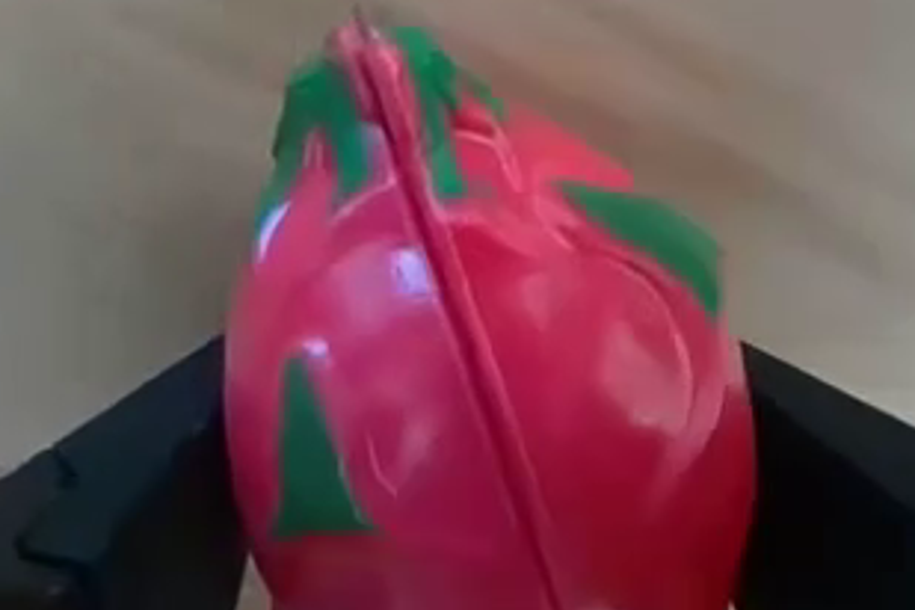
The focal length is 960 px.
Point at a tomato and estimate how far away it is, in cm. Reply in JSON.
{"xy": [493, 416], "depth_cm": 7.1}
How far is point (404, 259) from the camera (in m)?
0.074
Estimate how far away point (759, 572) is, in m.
0.088
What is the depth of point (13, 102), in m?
0.107
